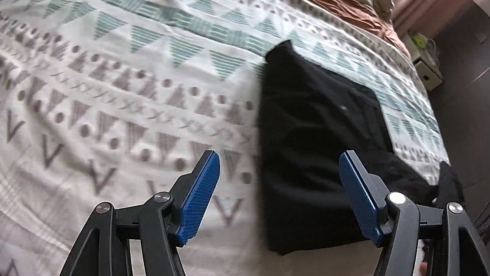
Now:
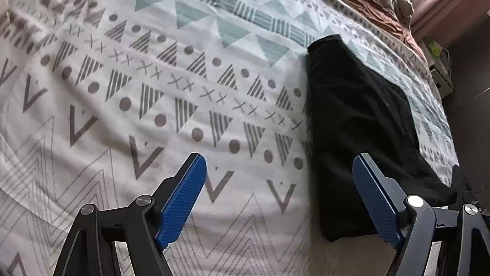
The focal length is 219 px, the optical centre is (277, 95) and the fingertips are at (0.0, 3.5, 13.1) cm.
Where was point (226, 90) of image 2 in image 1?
[175, 110]
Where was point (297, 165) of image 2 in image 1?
[245, 179]
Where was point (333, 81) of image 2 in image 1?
[279, 91]
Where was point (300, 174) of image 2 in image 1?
[248, 189]
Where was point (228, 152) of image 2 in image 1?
[173, 170]
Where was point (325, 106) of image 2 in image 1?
[269, 119]
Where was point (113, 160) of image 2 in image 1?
[77, 180]
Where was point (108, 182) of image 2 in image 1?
[74, 199]
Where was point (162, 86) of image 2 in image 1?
[116, 111]
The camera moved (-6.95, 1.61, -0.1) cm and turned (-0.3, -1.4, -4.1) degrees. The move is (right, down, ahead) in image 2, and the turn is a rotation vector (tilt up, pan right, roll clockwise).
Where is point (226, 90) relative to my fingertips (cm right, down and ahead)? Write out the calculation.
In image 1: (175, 110)
Lens distortion: too large to triangulate
Estimated depth ≈ 28.1 cm
Right of the camera ≈ -6.7 cm
Down from the camera ≈ -0.7 cm
From the fingertips = (right, down, depth) - fingertips = (-6.7, -0.7, 28.1) - (0.0, 3.5, 13.1) = (-6.7, -4.2, 15.0) cm
Is that point where the fingertips would close? no
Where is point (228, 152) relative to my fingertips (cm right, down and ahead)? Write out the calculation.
In image 1: (173, 170)
Lens distortion: too large to triangulate
Estimated depth ≈ 23.5 cm
Right of the camera ≈ -5.5 cm
Down from the camera ≈ 6.3 cm
From the fingertips = (right, down, depth) - fingertips = (-5.5, 6.3, 23.5) - (0.0, 3.5, 13.1) = (-5.5, 2.8, 10.4) cm
Is that point where the fingertips would close? no
